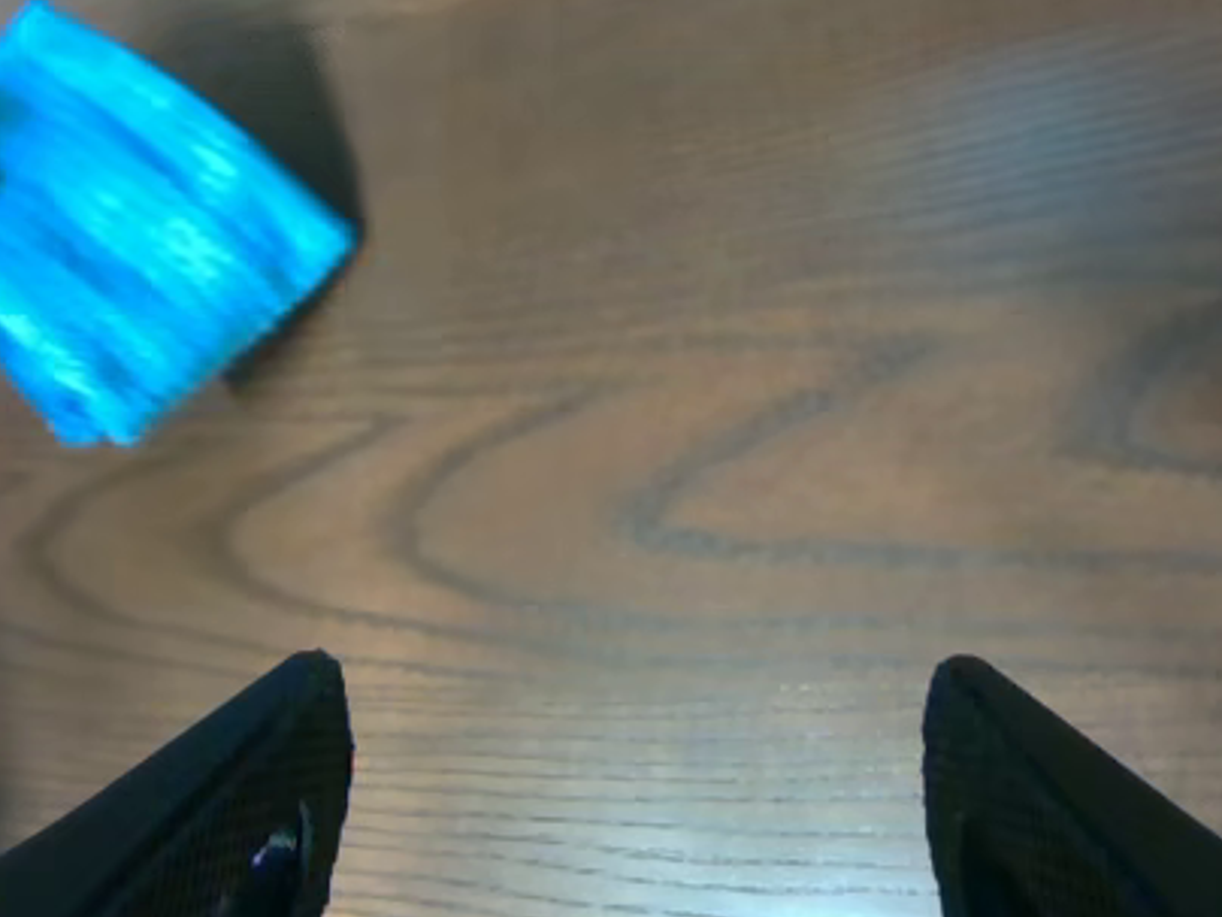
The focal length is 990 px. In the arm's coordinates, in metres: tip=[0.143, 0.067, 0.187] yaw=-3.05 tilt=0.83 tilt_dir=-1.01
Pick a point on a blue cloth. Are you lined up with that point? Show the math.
Blue cloth: at (140, 243)
Where the gripper would land, going straight down: (950, 690)
Gap right in the image ≈ -0.264 m
Gap up in the image ≈ 0.153 m
Image right, in the arm's axes = (cos(yaw), sin(yaw)) = (cos(-3.05), sin(-3.05)) = (-0.996, -0.091)
Image up, in the arm's axes = (-sin(yaw), cos(yaw)) = (0.091, -0.996)
Move = gap right × image right + gap up × image up = -0.264 × (-0.996, -0.091) + 0.153 × (0.091, -0.996) = (0.277, -0.128) m
New position = tip + move = (0.143, 0.067) + (0.277, -0.128) = (0.420, -0.061) m
Distance to move = √(0.277² + (-0.128)²) = 0.305 m
Lined up (within 0.02 m)? 0.305 ≥ 0.02, so no
